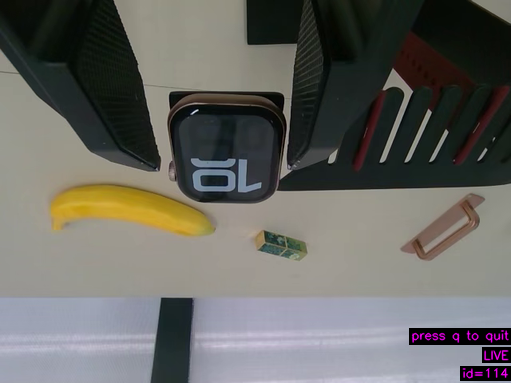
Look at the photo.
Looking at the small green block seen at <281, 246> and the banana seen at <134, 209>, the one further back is the small green block.
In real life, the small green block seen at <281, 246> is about 3.0in long.
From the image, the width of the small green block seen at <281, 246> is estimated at 1.1in.
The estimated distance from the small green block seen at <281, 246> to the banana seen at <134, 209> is 7.6in.
